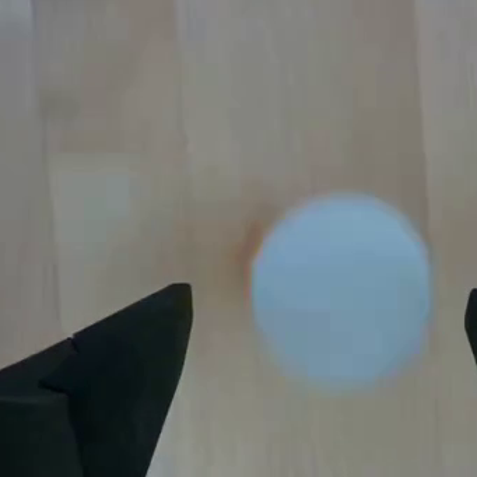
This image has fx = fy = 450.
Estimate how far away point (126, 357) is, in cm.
7.4
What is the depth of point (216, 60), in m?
0.167
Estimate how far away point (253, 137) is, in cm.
16.9
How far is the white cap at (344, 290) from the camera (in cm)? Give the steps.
True span ≈ 4.4 cm
Opposite edges: (252, 300), (432, 282)
Span in pixels = √((432 − 252)² + (300 − 282)²) = 181 px
Distance from the camera = focal length × true span / span in pixels = 450 × 4.4 / 181 = 10.9 cm
